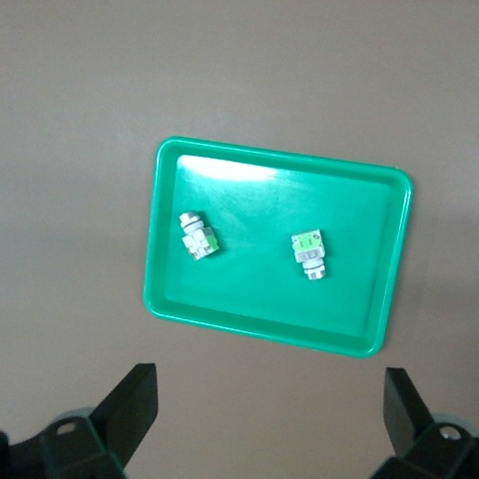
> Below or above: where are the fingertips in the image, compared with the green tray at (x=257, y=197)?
below
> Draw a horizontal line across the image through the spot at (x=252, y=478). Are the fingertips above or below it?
above
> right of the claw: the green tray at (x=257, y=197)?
no
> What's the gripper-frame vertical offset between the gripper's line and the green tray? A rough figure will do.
up 4 in
